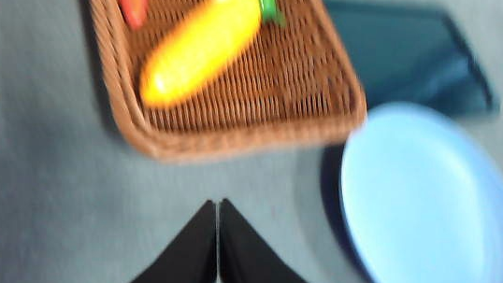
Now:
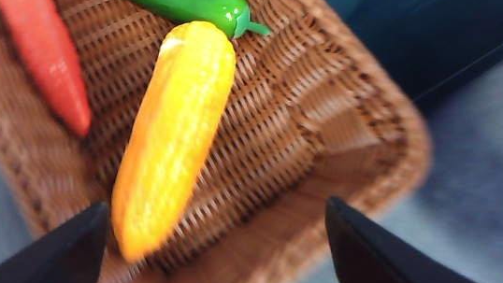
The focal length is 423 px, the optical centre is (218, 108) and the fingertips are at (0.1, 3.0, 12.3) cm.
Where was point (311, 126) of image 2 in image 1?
[288, 94]
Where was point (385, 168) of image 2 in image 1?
[336, 114]
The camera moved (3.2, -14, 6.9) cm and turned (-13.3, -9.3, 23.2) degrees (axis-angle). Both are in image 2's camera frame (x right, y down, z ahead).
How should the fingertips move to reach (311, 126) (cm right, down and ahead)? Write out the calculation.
In image 1: (288, 94)
Lens distortion: small
Without the rotation = (288, 94) rotated by (13.3, 9.3, -23.2) degrees = (331, -51)
Parallax in y = -51 - 126 = -177 px
Pixels from centre = -51 - 108 = -159 px
Depth = (focal length · move down - pixels from centre · move ahead) / parallax = (423 · (-14) - (-159) · 6.9) / (-177) = (-5922 - (-1097.1)) / (-177) = -4824.9 / (-177) = 27.3 cm
Right of the camera = (x - centre x) · depth / focal length = (311 - 218) · 27.3 / 423 = 6.0 cm
Down from the camera = (y - centre y) · depth / focal length = (126 - 108) · 27.3 / 423 = 1.2 cm
Offset = (right, down, depth) - fingertips = (6.0, 1.2, 27.3) - (0.1, 3.0, 12.3) = (5.9, -1.8, 15.0) cm
Is that point where the fingertips would close? no
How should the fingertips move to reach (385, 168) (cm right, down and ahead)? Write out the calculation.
In image 1: (336, 114)
Lens distortion: small
Without the rotation = (336, 114) rotated by (13.3, 9.3, -23.2) degrees = (390, -53)
Parallax in y = -53 - 168 = -221 px
Pixels from centre = -53 - 108 = -161 px
Depth = (focal length · move down - pixels from centre · move ahead) / parallax = (423 · (-14) - (-161) · 6.9) / (-221) = (-5922 - (-1110.9)) / (-221) = -4811.1 / (-221) = 21.8 cm
Right of the camera = (x - centre x) · depth / focal length = (385 - 218) · 21.8 / 423 = 8.6 cm
Down from the camera = (y - centre y) · depth / focal length = (168 - 108) · 21.8 / 423 = 3.1 cm
Offset = (right, down, depth) - fingertips = (8.6, 3.1, 21.8) - (0.1, 3.0, 12.3) = (8.5, 0.1, 9.5) cm
Is that point where the fingertips would close? no
